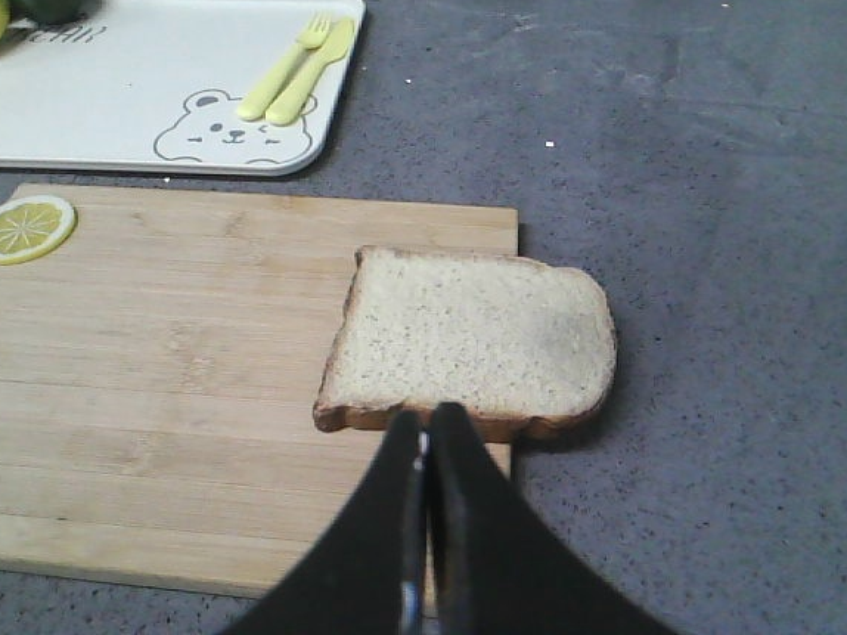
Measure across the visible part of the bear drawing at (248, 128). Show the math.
Real size ≈ 10.4 cm
Edge pixels: (175, 123), (308, 133)
Size in pixels = √((308 − 175)² + (133 − 123)²) = 133 px
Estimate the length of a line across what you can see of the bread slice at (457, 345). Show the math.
Real size ≈ 13.4 cm
Edge pixels: (337, 337), (614, 356)
Size in pixels = √((614 − 337)² + (356 − 337)²) = 278 px
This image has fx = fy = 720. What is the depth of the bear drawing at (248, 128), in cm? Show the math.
Distance from the camera = focal length × real size / size in pixels = 720 × 10.4 / 133 = 56.3 cm
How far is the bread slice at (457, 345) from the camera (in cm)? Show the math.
Distance from the camera = focal length × real size / size in pixels = 720 × 13.4 / 278 = 34.7 cm
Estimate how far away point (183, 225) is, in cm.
44.7
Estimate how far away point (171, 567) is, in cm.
29.9
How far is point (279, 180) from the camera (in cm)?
50.1
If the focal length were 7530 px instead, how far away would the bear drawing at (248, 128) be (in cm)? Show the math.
Distance from the camera = focal length × real size / size in pixels = 7530 × 10.4 / 133 = 588.8 cm
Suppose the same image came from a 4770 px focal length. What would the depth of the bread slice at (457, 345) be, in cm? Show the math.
Distance from the camera = focal length × real size / size in pixels = 4770 × 13.4 / 278 = 229.9 cm
